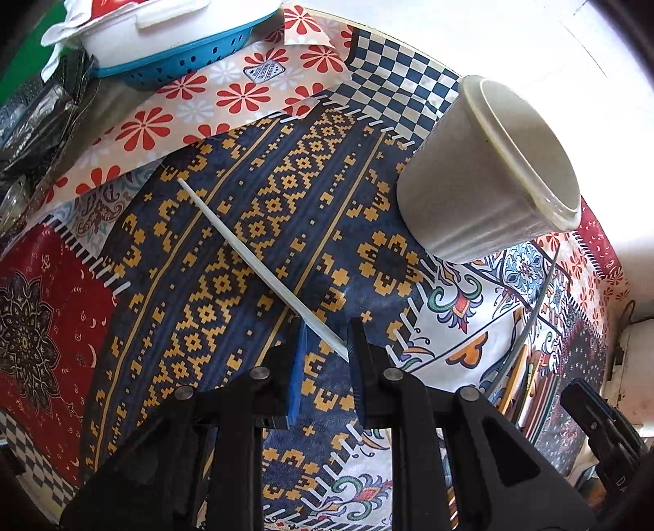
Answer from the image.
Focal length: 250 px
* **the surface at (493, 178) depth:** 8.1 cm.
* **sensor-to-surface at (248, 201) distance:** 14.1 cm.
* **the surface at (397, 197) observed depth:** 15.6 cm.
* **the surface at (386, 182) depth beyond the surface at (167, 295):** 4.7 cm.
